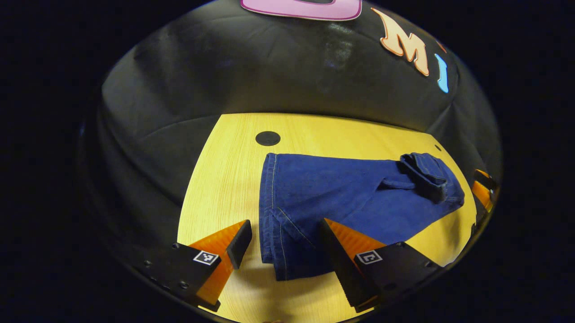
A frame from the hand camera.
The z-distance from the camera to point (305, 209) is 7.1 inches.
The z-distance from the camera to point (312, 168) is 9.5 inches.
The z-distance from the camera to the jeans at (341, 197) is 7.8 inches.
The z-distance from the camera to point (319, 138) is 13.4 inches.
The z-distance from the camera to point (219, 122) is 13.1 inches.
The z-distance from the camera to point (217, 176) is 8.9 inches.
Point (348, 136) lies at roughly 14.4 inches from the camera.
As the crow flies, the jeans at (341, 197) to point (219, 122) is 13.4 inches.
